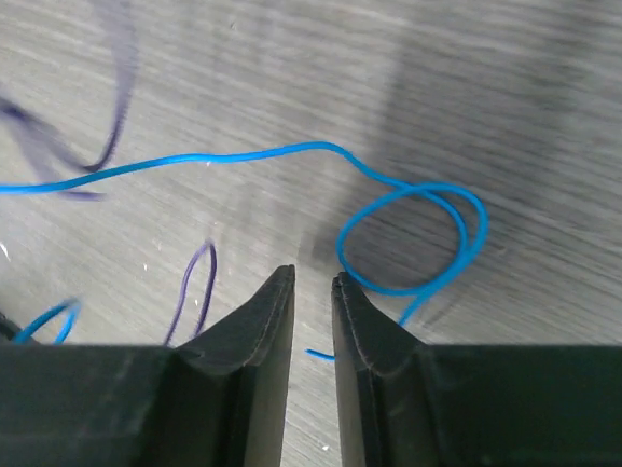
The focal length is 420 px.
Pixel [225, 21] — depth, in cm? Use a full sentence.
The distance between the lens and pixel [225, 21] is 12.8 cm.
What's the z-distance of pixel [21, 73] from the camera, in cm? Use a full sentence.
Pixel [21, 73] lies at roughly 19.8 cm from the camera.
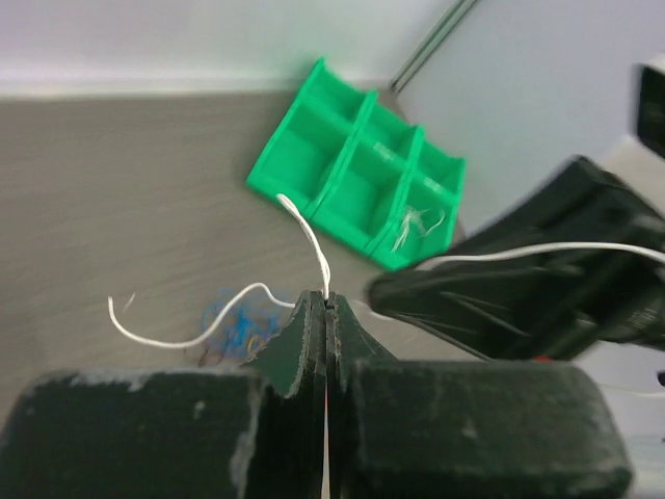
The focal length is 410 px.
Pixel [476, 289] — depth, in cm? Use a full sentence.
The distance between the lens and pixel [476, 289] is 19.6 cm.
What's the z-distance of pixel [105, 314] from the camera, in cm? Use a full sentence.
Pixel [105, 314] lies at roughly 51.0 cm from the camera.
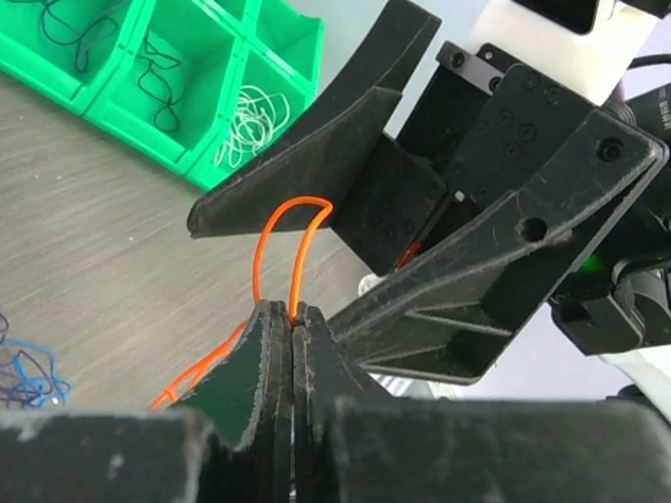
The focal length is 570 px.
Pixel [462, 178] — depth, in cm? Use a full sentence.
The distance between the lens and pixel [462, 178] is 21.6 cm.
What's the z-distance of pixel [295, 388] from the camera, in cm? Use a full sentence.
Pixel [295, 388] lies at roughly 8.8 cm from the camera.
